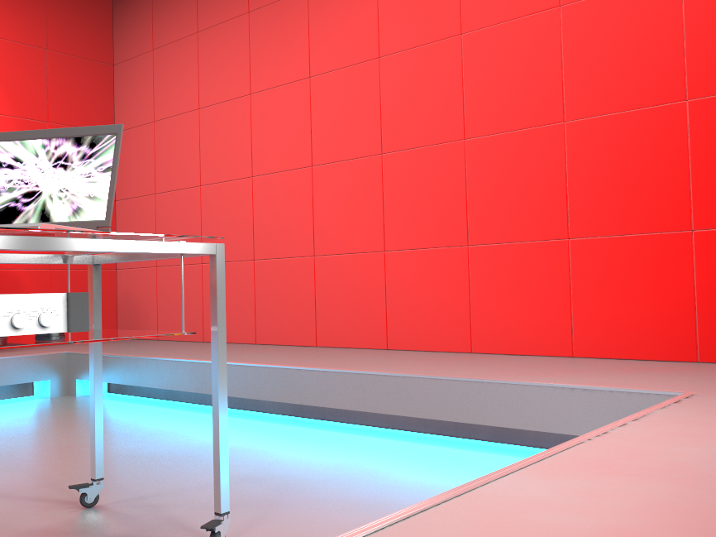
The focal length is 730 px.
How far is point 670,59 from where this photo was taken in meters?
2.81

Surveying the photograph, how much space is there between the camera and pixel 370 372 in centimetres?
275

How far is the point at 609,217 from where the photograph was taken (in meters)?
2.97

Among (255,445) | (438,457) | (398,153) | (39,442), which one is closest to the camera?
(438,457)

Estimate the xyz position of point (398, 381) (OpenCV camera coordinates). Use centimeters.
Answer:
(15, 41, 267)

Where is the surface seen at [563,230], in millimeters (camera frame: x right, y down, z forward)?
(876, -162, 3104)

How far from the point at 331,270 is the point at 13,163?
2.30 m

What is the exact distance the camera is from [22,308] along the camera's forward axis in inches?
53.7

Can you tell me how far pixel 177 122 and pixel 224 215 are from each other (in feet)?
2.67

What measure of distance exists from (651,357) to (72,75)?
4.26 m

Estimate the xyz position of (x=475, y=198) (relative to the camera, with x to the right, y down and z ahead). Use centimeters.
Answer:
(55, -33, 339)

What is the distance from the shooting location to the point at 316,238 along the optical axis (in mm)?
4056

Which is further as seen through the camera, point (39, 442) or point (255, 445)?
point (39, 442)

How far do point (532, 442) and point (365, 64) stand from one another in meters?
2.18

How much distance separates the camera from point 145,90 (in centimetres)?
514

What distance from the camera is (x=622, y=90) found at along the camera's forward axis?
2936 mm

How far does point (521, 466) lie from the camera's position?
125 cm

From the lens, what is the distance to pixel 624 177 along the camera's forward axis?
2.93m

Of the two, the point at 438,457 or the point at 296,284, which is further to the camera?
the point at 296,284

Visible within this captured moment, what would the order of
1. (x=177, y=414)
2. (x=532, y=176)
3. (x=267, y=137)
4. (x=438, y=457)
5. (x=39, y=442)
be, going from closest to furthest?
(x=438, y=457) < (x=39, y=442) < (x=532, y=176) < (x=177, y=414) < (x=267, y=137)

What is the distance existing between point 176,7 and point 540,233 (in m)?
3.10

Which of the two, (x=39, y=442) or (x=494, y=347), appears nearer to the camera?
(x=39, y=442)

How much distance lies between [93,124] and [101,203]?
3876 millimetres
